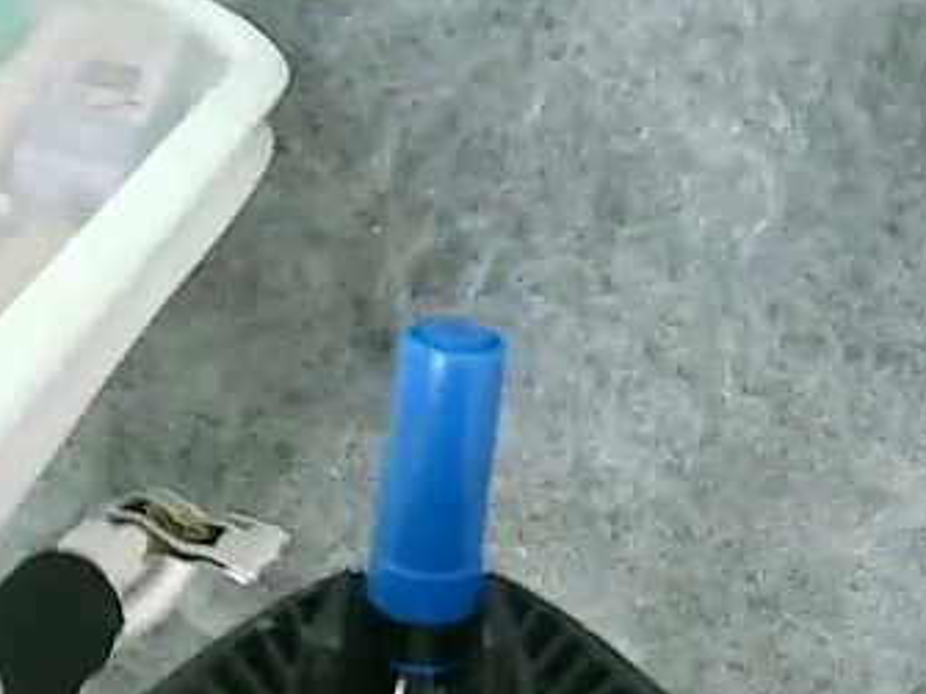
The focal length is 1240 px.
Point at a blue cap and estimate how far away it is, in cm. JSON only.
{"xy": [427, 554], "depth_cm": 12.7}
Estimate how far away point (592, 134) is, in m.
0.26
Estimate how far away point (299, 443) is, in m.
0.27
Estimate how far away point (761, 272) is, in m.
0.26
